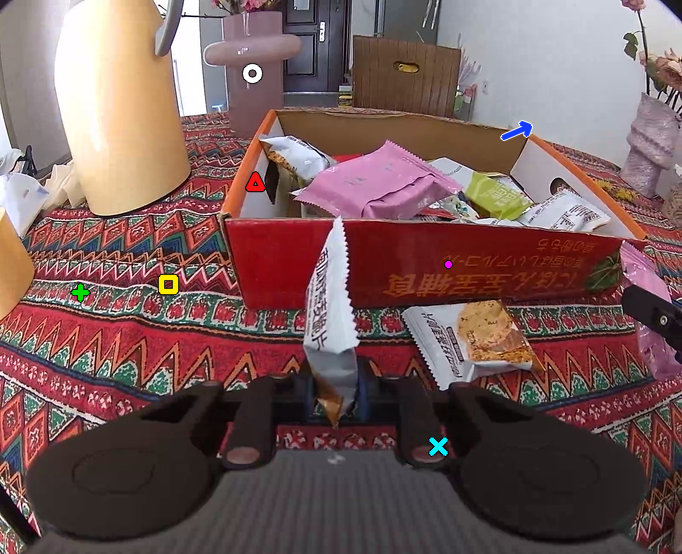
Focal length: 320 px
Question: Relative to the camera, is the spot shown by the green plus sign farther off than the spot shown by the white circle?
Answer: No

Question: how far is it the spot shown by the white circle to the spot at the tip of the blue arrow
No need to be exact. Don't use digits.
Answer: One thousand three hundred twenty-two millimetres

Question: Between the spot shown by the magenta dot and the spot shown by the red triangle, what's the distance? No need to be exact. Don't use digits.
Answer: One hundred thirty-one millimetres

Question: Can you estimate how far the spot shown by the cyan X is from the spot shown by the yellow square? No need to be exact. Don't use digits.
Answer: Two hundred eleven millimetres

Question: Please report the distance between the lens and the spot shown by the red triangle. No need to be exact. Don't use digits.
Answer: One hundred ninety-six millimetres

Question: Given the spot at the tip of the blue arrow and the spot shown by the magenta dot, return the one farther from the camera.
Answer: The spot at the tip of the blue arrow

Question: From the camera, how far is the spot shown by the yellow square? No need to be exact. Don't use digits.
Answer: Two hundred ten millimetres

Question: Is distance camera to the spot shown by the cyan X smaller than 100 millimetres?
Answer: Yes

